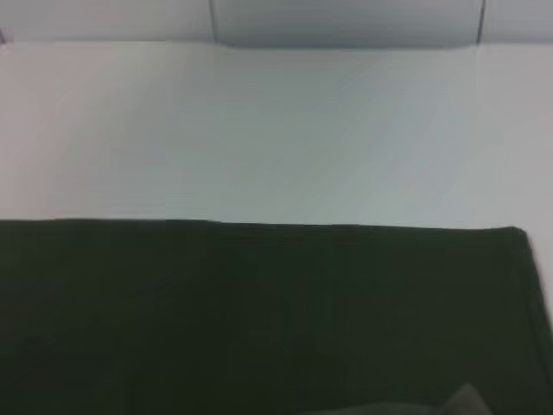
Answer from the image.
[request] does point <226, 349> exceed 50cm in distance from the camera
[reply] no
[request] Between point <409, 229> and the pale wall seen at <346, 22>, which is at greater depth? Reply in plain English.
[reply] The pale wall seen at <346, 22>, by depth.
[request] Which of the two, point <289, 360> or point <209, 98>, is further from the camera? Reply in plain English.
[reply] The more distant is point <209, 98>.
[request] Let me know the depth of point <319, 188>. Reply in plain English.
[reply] Its depth is about 49.8cm.
